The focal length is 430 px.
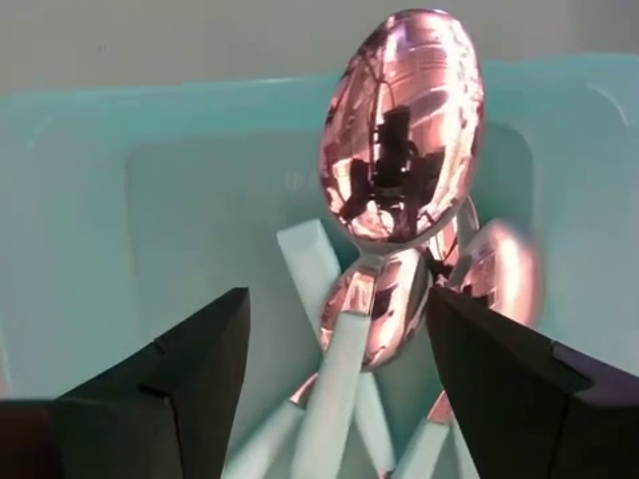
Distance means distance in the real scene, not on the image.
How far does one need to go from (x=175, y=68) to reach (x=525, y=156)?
5.61 inches

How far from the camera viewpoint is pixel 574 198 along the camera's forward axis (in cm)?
16.8

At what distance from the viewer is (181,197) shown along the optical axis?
0.596 feet

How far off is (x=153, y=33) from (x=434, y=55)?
0.125 meters

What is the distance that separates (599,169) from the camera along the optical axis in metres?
0.166

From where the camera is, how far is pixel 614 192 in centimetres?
16.7

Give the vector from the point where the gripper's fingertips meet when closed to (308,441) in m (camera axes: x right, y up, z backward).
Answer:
(-0.012, -0.061, -0.061)

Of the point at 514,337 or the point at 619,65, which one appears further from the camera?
the point at 619,65

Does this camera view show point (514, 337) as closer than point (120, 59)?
Yes

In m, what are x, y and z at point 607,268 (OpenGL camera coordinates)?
(0.113, -0.011, -0.171)

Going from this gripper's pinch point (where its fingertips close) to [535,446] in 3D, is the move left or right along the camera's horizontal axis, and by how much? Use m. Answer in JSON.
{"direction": "right", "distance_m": 0.026}

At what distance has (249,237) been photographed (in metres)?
0.181

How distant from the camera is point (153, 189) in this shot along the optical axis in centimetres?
18.2

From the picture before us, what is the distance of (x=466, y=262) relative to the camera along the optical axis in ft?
0.537

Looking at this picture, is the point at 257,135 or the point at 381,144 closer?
the point at 381,144

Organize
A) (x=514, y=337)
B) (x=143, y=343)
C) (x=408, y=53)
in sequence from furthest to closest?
(x=143, y=343) > (x=408, y=53) > (x=514, y=337)

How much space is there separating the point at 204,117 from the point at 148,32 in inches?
1.61

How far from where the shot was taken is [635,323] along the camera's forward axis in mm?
174

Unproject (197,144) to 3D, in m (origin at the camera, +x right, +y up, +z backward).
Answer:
(-0.050, 0.039, -0.178)

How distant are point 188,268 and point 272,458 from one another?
9.1 cm

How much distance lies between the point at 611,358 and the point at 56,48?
262 millimetres

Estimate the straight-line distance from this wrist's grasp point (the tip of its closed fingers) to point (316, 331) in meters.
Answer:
0.073

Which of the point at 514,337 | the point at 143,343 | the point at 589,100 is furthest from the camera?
the point at 143,343

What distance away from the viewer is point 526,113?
0.165m

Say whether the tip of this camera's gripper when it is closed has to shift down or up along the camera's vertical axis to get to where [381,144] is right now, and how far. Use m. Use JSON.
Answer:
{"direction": "up", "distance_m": 0.041}

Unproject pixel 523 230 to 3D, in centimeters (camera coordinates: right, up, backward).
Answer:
(7.9, 0.3, -16.9)
